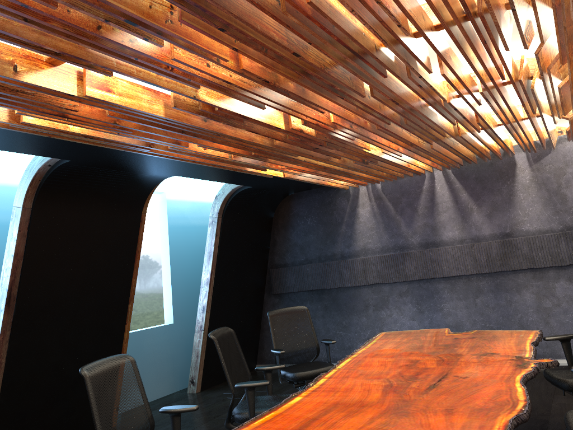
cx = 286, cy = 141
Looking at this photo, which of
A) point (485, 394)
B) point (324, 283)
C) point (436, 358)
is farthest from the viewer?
point (324, 283)

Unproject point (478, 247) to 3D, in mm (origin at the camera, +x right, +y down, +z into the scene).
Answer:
(2908, 1601, 7425)

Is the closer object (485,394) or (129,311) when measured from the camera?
(485,394)

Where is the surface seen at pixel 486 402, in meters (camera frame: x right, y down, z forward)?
(1.13, 1.47, 2.77)

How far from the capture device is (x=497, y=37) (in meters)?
3.21

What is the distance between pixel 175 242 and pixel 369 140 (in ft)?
15.6

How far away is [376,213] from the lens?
8.36 metres

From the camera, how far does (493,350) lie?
413cm

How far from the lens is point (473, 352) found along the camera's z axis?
4160mm

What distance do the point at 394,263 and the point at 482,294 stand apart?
140 centimetres

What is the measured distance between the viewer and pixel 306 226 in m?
9.01

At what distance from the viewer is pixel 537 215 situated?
23.3 ft

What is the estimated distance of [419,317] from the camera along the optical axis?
7724 mm

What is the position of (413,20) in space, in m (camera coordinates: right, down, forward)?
(0.70, -0.67, 2.73)

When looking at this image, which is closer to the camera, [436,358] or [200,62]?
[200,62]

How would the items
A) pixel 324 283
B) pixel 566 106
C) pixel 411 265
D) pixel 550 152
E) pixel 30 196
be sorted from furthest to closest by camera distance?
pixel 324 283
pixel 411 265
pixel 550 152
pixel 30 196
pixel 566 106

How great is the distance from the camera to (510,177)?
7377mm

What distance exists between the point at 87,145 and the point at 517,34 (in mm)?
4212

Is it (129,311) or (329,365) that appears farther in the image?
(129,311)

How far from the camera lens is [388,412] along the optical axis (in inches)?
111

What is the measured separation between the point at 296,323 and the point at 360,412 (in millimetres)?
3342

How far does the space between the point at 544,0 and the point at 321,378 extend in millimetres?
3105

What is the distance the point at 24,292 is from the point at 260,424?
11.7ft
